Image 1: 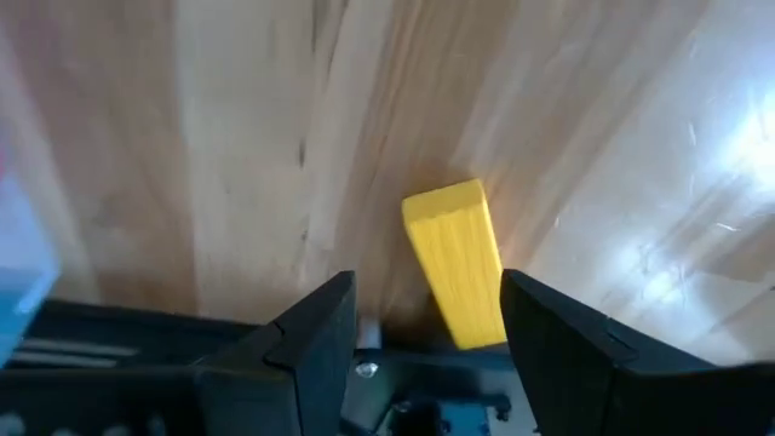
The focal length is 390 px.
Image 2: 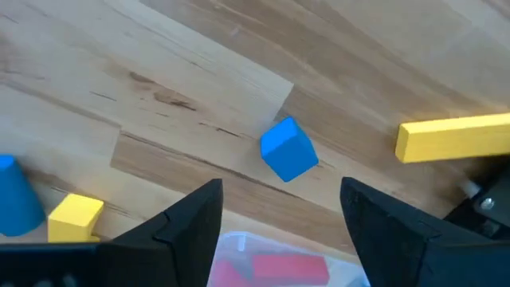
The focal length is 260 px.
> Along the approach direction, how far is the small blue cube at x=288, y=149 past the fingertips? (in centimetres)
6.8
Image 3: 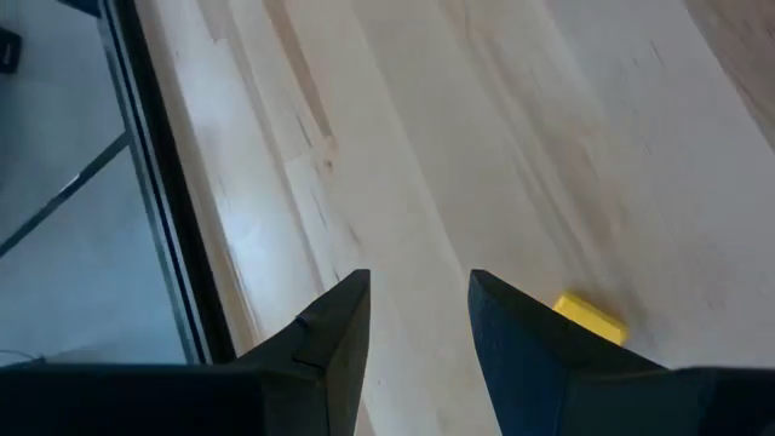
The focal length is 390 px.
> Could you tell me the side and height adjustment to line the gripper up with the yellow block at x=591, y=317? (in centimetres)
7.6 right / 4.0 down
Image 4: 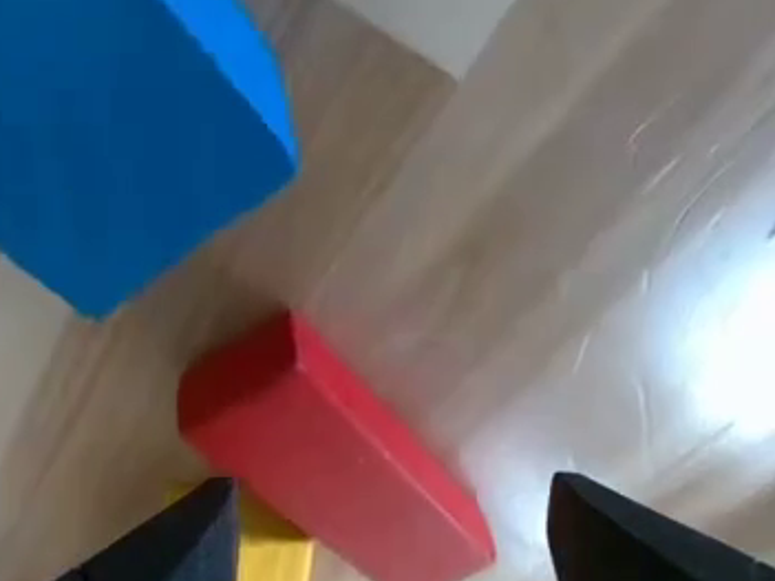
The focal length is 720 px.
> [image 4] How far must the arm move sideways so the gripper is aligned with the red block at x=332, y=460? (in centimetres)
1.1 left
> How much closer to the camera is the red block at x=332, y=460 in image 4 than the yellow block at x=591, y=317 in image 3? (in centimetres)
4.2
